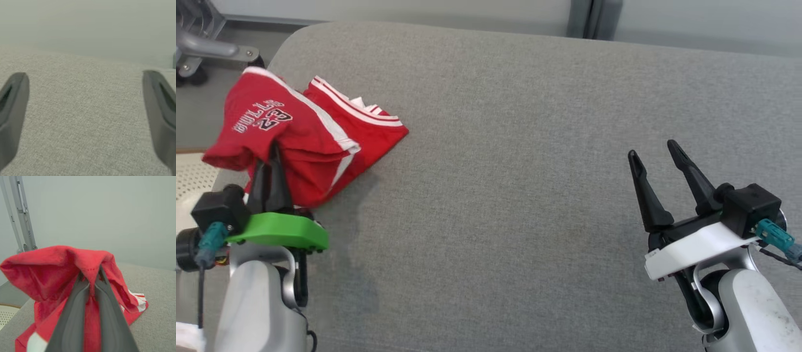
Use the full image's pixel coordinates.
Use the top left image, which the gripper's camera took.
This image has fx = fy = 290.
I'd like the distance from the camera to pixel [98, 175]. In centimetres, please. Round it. Approximately 27 cm.
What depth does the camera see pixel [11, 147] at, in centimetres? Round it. The depth is 9 cm.
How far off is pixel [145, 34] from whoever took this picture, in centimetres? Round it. 71 cm.
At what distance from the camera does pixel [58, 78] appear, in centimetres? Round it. Looks like 41 cm.
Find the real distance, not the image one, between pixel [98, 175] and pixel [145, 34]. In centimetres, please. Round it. That's roughly 51 cm.
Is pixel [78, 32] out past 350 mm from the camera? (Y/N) Y
